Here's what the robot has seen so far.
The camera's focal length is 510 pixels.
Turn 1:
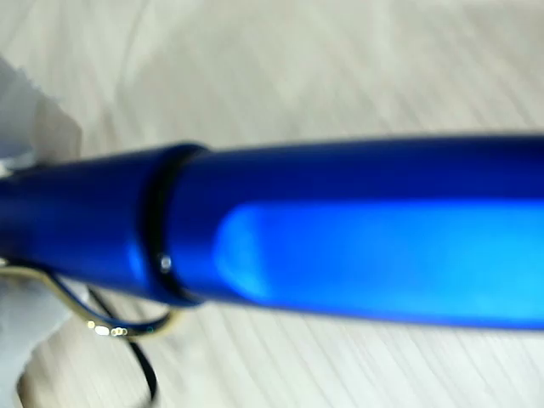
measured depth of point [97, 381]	18.7 cm
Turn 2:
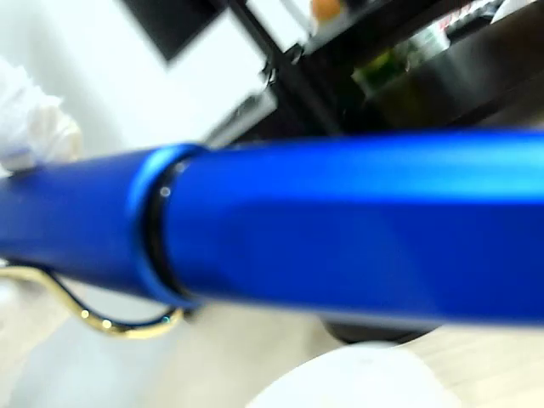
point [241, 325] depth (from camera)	44.3 cm
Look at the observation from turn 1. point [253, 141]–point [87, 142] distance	8.4 cm
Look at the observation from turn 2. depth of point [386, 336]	28.5 cm
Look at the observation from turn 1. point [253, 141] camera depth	15.5 cm
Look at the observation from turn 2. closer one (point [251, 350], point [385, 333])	point [385, 333]
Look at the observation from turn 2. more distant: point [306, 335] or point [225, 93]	point [225, 93]
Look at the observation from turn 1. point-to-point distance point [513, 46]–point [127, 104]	14.0 cm
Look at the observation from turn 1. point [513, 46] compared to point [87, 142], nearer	point [513, 46]
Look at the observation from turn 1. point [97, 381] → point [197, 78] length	12.9 cm
